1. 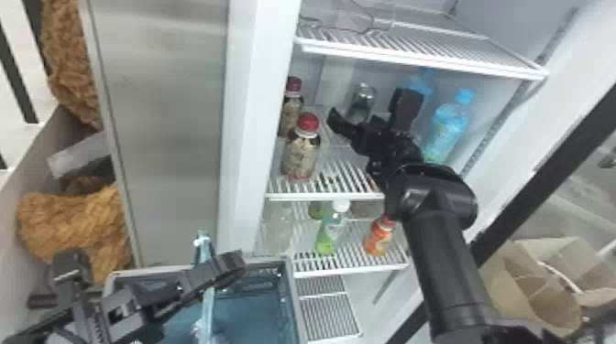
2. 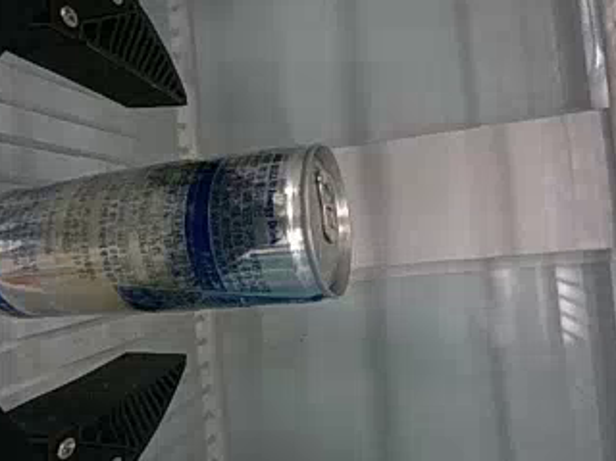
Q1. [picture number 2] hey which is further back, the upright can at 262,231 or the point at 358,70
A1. The point at 358,70

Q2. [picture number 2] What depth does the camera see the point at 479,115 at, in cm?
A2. 27.2 cm

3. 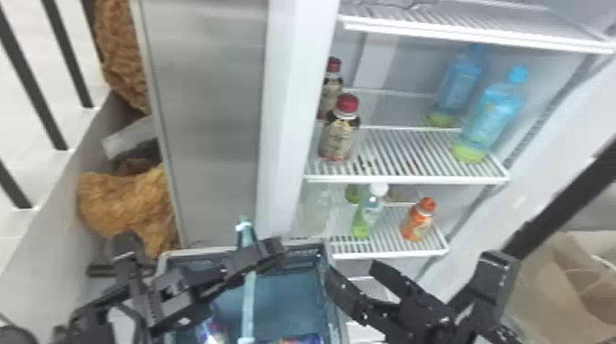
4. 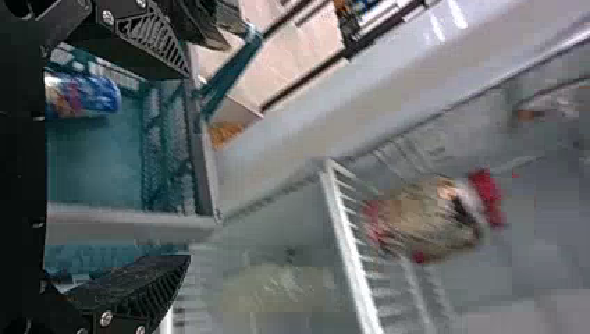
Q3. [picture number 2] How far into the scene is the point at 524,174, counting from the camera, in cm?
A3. 24.8 cm

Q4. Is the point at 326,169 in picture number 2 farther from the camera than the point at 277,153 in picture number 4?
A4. No

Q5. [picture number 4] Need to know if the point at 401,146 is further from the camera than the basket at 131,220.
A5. Yes

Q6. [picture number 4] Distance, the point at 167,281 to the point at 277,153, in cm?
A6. 19.9 cm

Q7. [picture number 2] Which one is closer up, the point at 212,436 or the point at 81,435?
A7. The point at 81,435

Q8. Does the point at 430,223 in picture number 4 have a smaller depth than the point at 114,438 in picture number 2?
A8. No

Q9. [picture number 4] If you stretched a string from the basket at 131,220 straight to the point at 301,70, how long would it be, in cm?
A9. 255.6 cm

